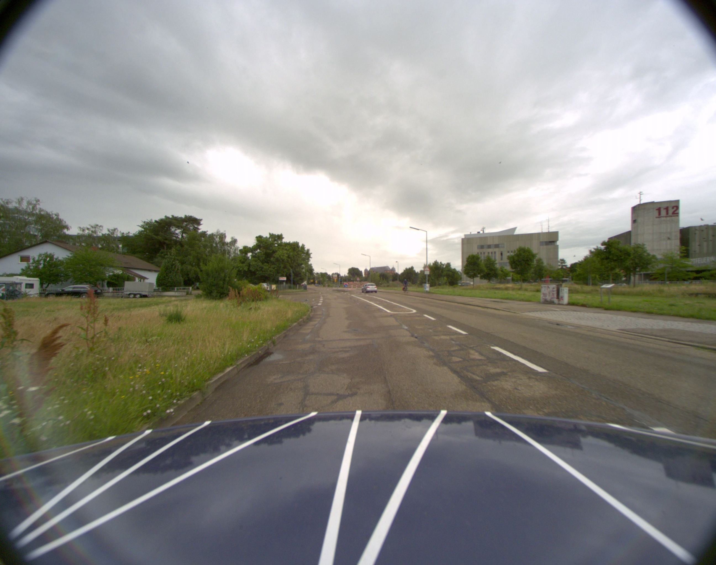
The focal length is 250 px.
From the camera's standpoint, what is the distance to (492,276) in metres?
65.0

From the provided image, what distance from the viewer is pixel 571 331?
323 inches

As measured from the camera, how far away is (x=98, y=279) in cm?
3329

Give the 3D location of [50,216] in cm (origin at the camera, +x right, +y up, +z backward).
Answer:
(-6629, 1481, -5405)

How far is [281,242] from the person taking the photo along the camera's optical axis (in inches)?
1661

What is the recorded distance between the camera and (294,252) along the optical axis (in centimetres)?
4951

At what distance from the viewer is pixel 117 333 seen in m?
6.31

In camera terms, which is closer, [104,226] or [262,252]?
[262,252]

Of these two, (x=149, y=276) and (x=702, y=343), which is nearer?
(x=702, y=343)

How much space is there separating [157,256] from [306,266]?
3547 cm

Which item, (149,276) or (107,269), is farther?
(149,276)

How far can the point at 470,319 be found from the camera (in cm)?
1110

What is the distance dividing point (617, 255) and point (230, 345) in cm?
3350

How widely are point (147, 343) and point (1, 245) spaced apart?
77929 mm

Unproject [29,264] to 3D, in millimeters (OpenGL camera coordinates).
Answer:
(-45082, 2876, -34375)

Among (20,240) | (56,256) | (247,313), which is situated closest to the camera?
(247,313)

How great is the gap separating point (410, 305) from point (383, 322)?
8.50 metres

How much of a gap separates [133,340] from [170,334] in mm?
1062

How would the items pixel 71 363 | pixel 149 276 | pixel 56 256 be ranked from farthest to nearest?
1. pixel 149 276
2. pixel 56 256
3. pixel 71 363

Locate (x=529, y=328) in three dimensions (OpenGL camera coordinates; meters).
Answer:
(5.91, -1.51, -8.73)

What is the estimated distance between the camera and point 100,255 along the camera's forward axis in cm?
3438

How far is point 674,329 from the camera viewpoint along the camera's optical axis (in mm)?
7759

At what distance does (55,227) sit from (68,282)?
3907 cm
